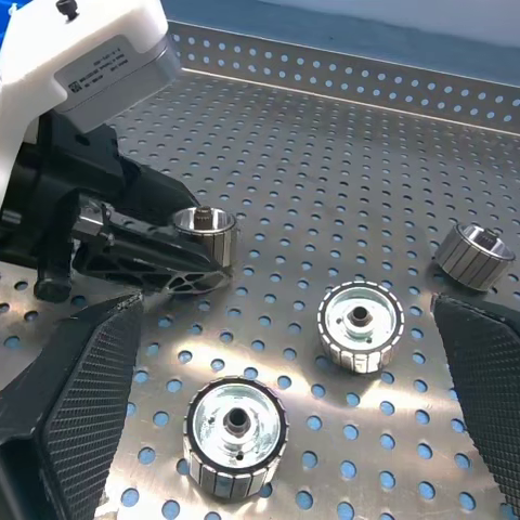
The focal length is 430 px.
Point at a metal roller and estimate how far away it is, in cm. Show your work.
Location: (472, 255)
Endpoints: (447, 234), (500, 275)
Span in the image = √((500 - 447)² + (275 - 234)²) = 67 px
Real span ≈ 3.6 cm
Distance = focal length × real span / span in the image = 430 × 3.6 / 67 = 23.1 cm
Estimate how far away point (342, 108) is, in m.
0.41
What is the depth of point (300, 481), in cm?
16.6
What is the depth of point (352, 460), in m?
0.17
